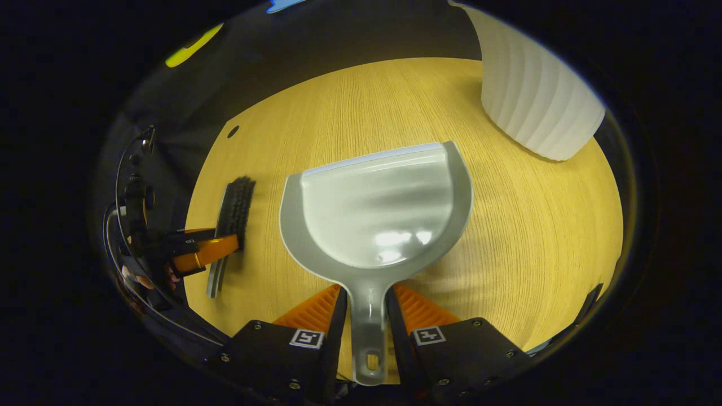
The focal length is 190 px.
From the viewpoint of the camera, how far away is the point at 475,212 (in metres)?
0.149

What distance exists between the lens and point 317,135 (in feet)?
0.785

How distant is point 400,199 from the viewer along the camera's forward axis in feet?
0.527

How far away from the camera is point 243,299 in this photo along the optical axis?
19.2cm

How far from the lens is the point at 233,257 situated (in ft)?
0.709

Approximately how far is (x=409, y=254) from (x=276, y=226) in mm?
160

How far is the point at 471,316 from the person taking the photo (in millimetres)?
116

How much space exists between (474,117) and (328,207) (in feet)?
0.748

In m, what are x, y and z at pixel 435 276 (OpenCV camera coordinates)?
(0.066, 0.070, 0.142)

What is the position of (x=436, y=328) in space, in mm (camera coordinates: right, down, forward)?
(39, 72, 68)

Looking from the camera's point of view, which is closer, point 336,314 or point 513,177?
point 336,314

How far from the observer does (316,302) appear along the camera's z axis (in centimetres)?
10.8

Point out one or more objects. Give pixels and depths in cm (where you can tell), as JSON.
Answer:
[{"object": "garbage bin", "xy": [536, 101]}, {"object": "broom", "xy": [232, 220]}, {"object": "dustpan", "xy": [378, 214], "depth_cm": 16.4}]

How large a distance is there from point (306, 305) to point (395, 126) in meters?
0.234

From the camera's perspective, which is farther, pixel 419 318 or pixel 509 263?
pixel 509 263

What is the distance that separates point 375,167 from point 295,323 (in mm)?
161

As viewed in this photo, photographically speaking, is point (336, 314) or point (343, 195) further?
point (343, 195)

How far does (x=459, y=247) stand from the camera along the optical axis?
0.472ft
